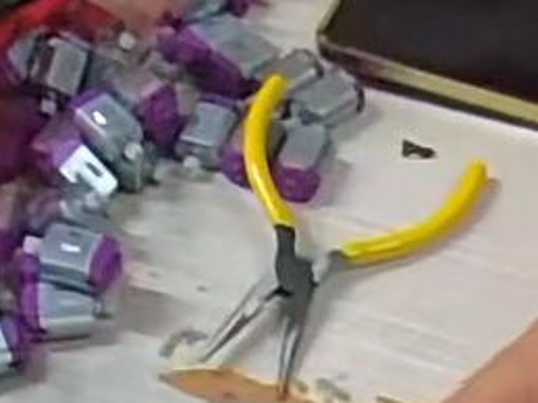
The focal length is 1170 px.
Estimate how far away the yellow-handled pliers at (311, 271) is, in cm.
41.0
